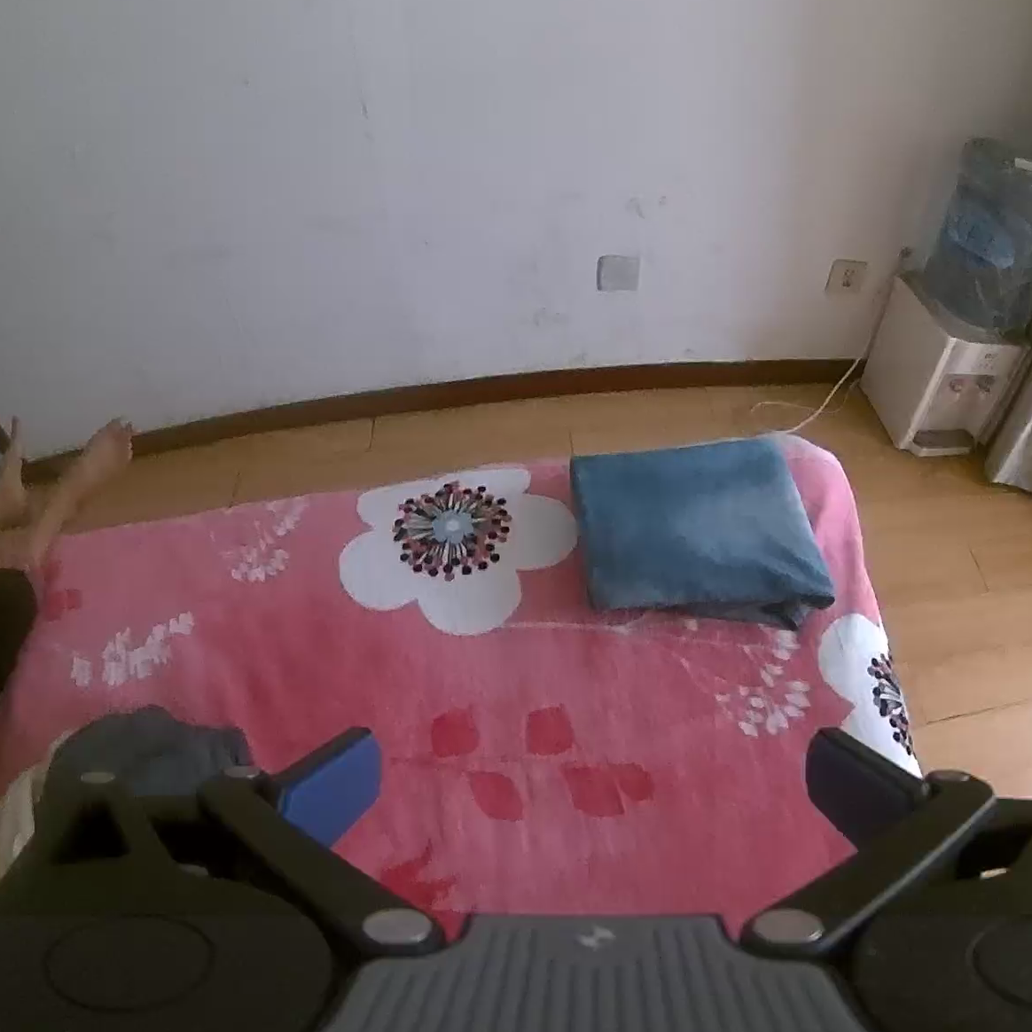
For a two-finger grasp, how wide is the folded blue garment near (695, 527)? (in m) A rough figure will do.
It's about 0.24 meters across.
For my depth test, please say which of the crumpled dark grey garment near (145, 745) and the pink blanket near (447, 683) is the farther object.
My answer is the pink blanket.
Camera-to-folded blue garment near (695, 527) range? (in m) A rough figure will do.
The depth is 0.68 meters.
